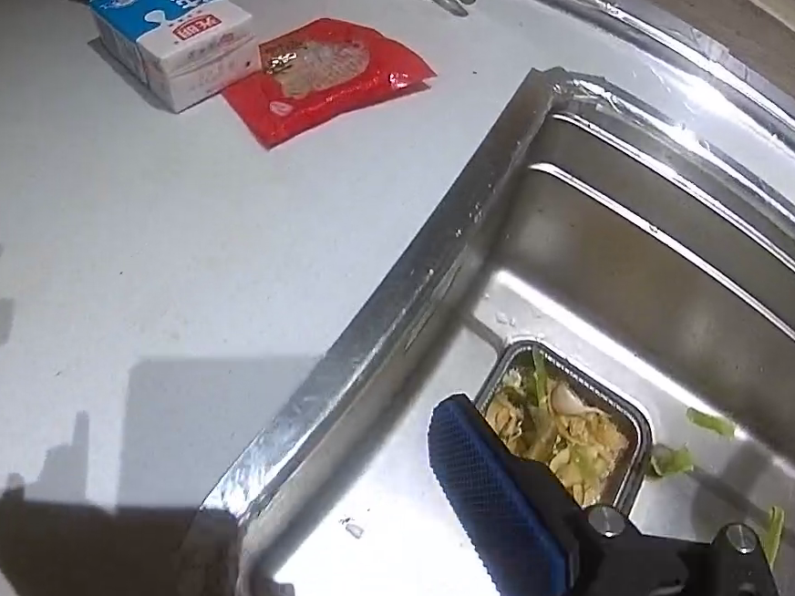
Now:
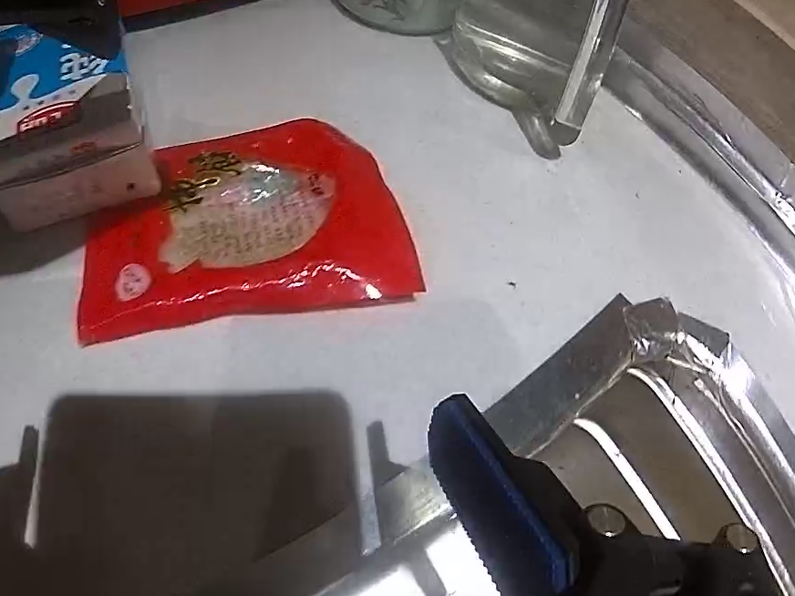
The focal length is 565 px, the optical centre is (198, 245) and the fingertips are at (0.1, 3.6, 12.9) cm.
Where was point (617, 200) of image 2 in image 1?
[510, 27]
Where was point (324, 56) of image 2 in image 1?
out of view
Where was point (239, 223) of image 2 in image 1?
[321, 70]
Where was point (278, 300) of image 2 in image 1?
[368, 94]
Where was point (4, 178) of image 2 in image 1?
[178, 65]
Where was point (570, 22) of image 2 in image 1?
out of view
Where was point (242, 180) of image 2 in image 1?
[309, 51]
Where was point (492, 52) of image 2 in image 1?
out of view
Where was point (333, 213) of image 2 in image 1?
[371, 52]
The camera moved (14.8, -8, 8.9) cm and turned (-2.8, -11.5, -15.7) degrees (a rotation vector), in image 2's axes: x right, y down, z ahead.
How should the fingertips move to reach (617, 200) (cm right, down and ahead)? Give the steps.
Same point in image 1: (510, 27)
Lens distortion: too large to triangulate
Estimated depth ≈ 20.0 cm
Right of the camera ≈ 18.7 cm
Down from the camera ≈ -2.0 cm
Offset = (right, down, depth) - fingertips = (18.7, -2.0, 20.0) - (0.1, 3.6, 12.9) = (18.6, -5.6, 7.1) cm
Is that point where the fingertips would close? no
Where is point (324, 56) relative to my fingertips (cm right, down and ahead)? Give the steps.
Same point in image 1: out of view, so can't triangulate
Estimated depth ≈ 27.5 cm
Right of the camera ≈ 6.5 cm
Down from the camera ≈ -9.7 cm
Offset = (right, down, depth) - fingertips = (6.5, -9.7, 27.5) - (0.1, 3.6, 12.9) = (6.4, -13.3, 14.6) cm
Is that point where the fingertips would close? no
